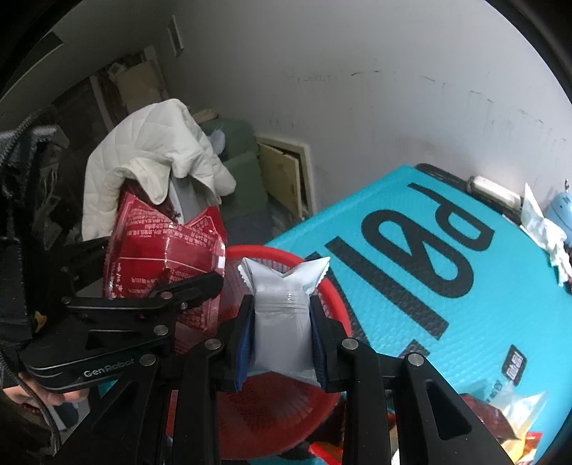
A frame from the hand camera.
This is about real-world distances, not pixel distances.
The Euclidean distance from pixel (338, 63) to pixel (254, 239) measures 96.3 cm.
The picture puts pixel (254, 239) at a depth of 122.2 cm.
The distance between the lens and pixel (384, 312) is 19.2 cm.
Along the camera's viewing axis, pixel (338, 63) is 42.8 cm out.
The range from the camera to pixel (303, 180) is 89.3 cm.
In terms of distance to the camera, between pixel (359, 274) and pixel (292, 359) the larger belongs to pixel (359, 274).
